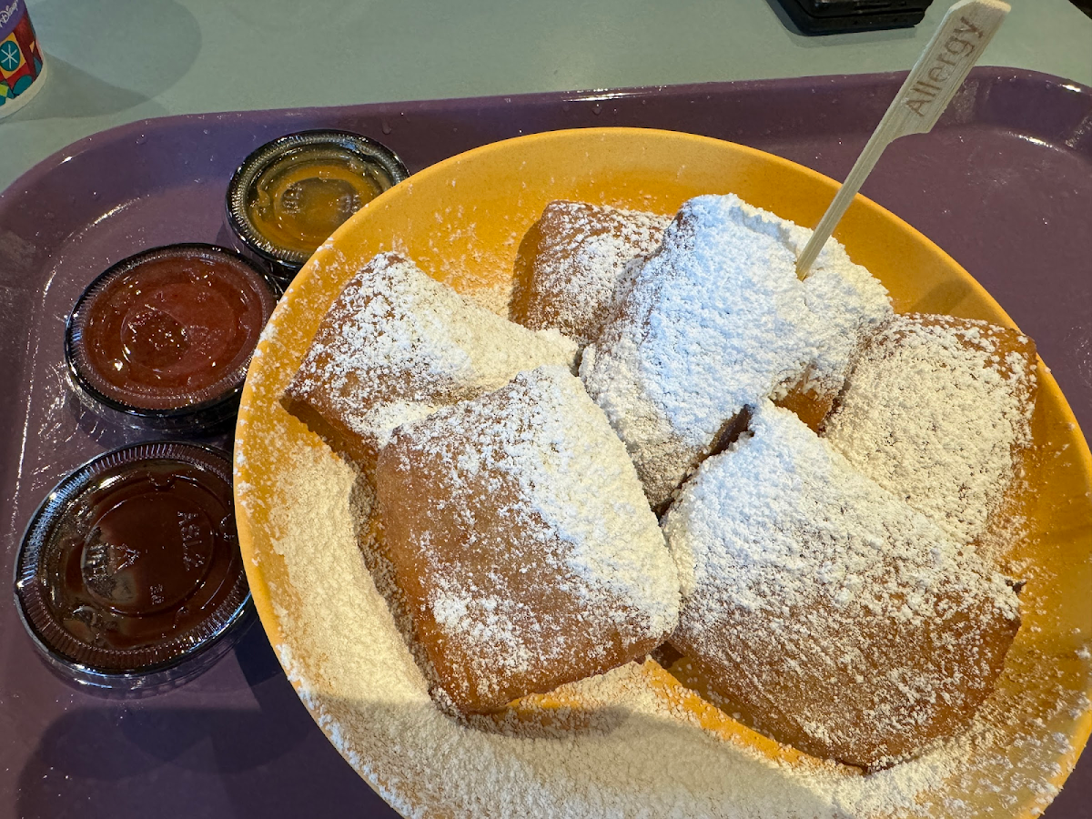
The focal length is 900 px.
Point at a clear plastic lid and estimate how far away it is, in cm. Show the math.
Position in the image: (133, 567)
Edge pixels: (76, 681), (197, 447)
Span in pixels = √((197 - 76)² + (681 - 447)²) = 263 px
True span ≈ 6.8 cm
Depth = focal length × true span / span in pixels = 900 × 6.8 / 263 = 23.3 cm
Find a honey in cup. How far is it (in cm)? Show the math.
Position in the image: (306, 193)
Edge pixels: (236, 233), (384, 146)
Span in pixels = √((384 - 236)² + (233 - 146)²) = 172 px
True span ≈ 5.4 cm
Depth = focal length × true span / span in pixels = 900 × 5.4 / 172 = 28.3 cm
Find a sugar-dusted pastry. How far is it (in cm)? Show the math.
Position in the image: (830, 601)
Edge pixels: (692, 477), (967, 722)
Span in pixels = √((967 - 692)² + (722 - 477)²) = 368 px
True span ≈ 8.2 cm
Depth = focal length × true span / span in pixels = 900 × 8.2 / 368 = 20.1 cm
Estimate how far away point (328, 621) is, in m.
0.207
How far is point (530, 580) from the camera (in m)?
0.196
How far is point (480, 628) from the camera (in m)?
0.197
